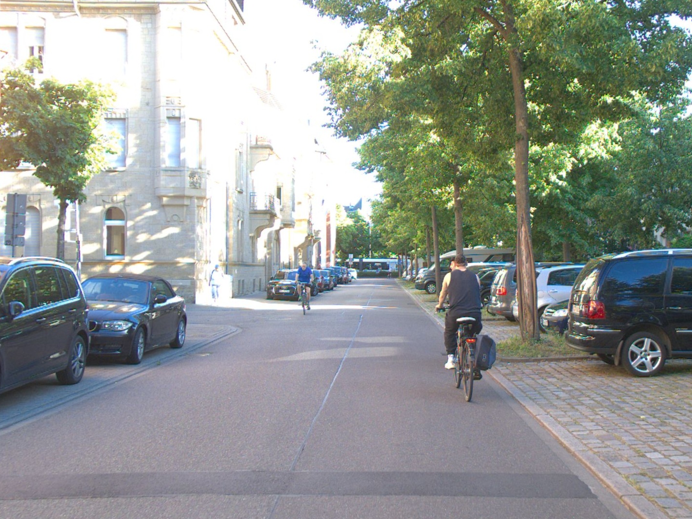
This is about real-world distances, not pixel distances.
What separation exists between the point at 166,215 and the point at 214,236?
4.15 m

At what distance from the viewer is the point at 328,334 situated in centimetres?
1866

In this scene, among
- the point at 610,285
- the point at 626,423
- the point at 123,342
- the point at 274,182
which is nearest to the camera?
the point at 626,423

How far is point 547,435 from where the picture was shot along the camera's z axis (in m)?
7.41

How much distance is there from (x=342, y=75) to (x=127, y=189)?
870 inches

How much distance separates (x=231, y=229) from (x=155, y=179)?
22.9ft

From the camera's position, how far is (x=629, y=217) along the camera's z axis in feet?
79.1

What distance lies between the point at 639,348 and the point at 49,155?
16.6 metres

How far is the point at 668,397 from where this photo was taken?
916 cm

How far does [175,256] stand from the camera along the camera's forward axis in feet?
109

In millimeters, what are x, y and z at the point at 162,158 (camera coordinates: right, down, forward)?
(-7540, -3942, 32945)

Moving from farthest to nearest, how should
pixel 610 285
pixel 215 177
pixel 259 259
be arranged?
1. pixel 259 259
2. pixel 215 177
3. pixel 610 285

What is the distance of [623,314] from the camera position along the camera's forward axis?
36.3 ft

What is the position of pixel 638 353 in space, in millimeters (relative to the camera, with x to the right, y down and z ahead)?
(4227, 1304, 11096)

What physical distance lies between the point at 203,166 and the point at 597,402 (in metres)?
26.5

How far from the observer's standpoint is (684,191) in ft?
72.2

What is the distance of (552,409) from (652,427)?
55.0 inches

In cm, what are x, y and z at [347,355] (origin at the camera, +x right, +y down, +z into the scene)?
(3, 169, 1446)

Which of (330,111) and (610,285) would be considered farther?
(330,111)

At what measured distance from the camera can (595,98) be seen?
13.5 meters

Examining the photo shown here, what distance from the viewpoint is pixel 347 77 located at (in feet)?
43.3

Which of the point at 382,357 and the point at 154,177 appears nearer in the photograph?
the point at 382,357
